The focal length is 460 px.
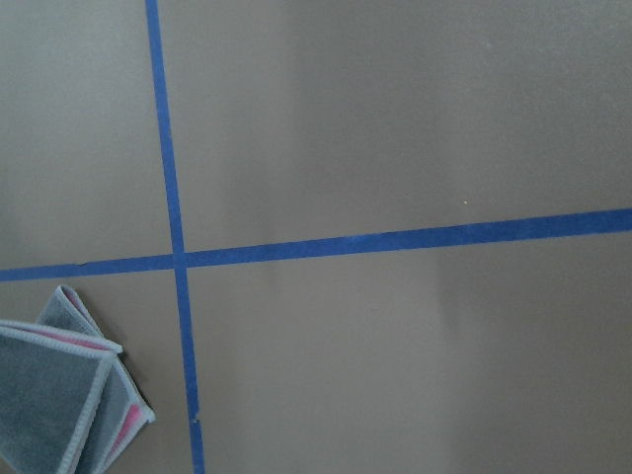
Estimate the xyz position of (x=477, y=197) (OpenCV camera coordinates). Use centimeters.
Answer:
(8.1, -1.9, 22.8)

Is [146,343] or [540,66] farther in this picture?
[146,343]

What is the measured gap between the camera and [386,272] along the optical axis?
24.8 centimetres

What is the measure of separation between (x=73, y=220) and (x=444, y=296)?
28.1 cm

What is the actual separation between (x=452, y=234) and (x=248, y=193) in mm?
125

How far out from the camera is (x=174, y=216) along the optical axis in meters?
0.309

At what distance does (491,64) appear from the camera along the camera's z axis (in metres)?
0.224

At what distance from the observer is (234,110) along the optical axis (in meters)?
0.286

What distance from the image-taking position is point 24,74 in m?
0.370

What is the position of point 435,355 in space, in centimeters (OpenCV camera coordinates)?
(6.3, 6.3, 23.9)

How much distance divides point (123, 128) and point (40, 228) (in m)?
0.118

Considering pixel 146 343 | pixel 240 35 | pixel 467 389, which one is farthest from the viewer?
pixel 146 343

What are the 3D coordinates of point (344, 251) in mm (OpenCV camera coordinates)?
(16, 9, 258)

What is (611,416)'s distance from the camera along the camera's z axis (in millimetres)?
207

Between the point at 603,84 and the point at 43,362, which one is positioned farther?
the point at 43,362

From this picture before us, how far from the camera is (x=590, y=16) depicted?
205 mm

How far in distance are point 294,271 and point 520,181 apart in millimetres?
132

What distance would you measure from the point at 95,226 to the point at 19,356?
125 millimetres

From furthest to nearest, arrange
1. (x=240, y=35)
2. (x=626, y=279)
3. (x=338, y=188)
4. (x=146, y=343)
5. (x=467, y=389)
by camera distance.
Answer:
(x=146, y=343) > (x=240, y=35) > (x=338, y=188) > (x=467, y=389) > (x=626, y=279)

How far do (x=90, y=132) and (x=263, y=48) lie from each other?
15.5 centimetres

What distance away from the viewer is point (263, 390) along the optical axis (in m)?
0.283

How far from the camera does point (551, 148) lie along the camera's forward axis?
214 mm

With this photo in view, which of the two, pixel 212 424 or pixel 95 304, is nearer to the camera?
pixel 212 424
